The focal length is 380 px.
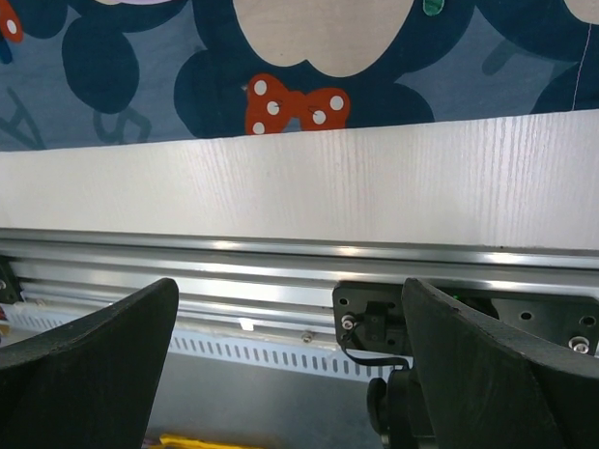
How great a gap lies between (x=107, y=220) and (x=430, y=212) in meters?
0.306

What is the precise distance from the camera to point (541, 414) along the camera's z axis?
0.065m

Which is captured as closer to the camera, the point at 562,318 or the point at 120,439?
the point at 120,439

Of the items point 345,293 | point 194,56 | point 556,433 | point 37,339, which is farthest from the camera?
point 345,293

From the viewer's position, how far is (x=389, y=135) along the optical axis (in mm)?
262

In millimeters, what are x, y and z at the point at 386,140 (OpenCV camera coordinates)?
(61, -58, 264)

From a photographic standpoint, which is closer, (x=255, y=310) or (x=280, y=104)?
(x=280, y=104)

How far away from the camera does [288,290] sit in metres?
0.350

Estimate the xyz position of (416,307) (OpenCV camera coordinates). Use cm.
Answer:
(4.1, 2.9, 13.1)

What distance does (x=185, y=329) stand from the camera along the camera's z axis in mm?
415

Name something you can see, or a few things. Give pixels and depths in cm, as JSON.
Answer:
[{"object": "aluminium rail", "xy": [279, 256], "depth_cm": 34.0}]

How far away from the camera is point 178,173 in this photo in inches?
12.88

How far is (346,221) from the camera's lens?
0.303 m

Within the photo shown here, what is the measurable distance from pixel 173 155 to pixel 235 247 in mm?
97

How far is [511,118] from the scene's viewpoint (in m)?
0.235

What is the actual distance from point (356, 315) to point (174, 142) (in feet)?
0.708

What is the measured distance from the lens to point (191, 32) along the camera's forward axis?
10.52 inches

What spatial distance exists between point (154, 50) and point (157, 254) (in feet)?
0.629
